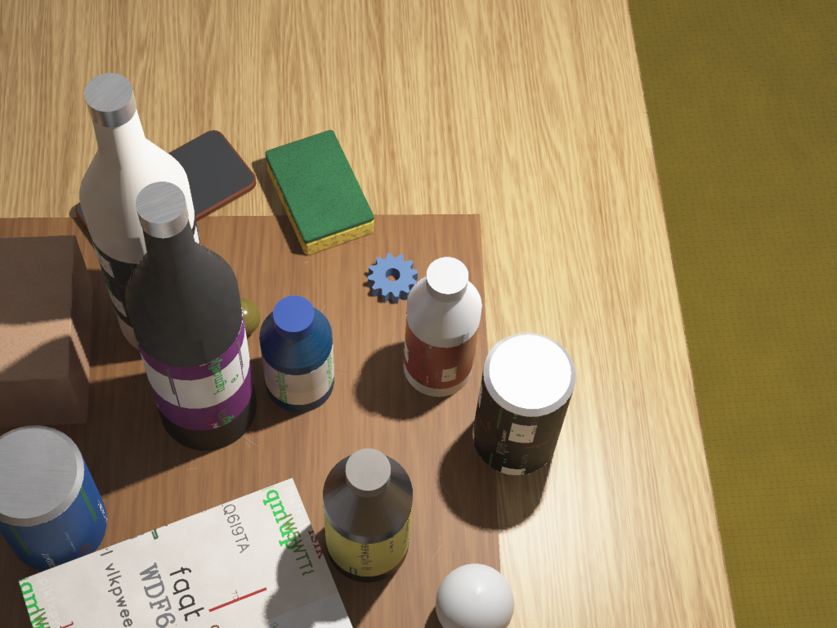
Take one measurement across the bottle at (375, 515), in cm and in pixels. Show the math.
Physical size: about 5.9 cm
Edge pixels: (324, 515), (410, 515)
Size in the image = 410 - 324 = 86 px
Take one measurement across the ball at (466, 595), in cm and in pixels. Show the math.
Physical size: about 5.4 cm
Edge pixels: (436, 595), (512, 595)
Size in the image = 512 - 436 = 76 px
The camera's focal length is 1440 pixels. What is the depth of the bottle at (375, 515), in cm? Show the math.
Distance = focal length * physical size / size in the image = 1440 * 5.9 / 86 = 98.8 cm
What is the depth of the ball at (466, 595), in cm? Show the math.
Distance = focal length * physical size / size in the image = 1440 * 5.4 / 76 = 102.3 cm
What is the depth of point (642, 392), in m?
1.156
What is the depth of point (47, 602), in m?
1.027
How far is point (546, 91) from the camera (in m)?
1.291
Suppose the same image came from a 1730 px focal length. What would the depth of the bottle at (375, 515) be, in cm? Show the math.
Distance = focal length * physical size / size in the image = 1730 * 5.9 / 86 = 118.7 cm
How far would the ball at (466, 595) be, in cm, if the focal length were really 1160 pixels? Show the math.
Distance = focal length * physical size / size in the image = 1160 * 5.4 / 76 = 82.4 cm
